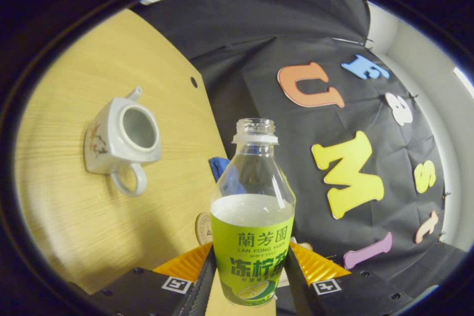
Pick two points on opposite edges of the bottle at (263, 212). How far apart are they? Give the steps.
Real span ≈ 5.5 cm
Opposite edges: (210, 208), (294, 215)
Span in pixels = sqrt((294 - 210)^2 + (215 - 208)^2) = 84 px
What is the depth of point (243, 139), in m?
0.10
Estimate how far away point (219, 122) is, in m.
0.66
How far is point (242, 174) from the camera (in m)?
0.10
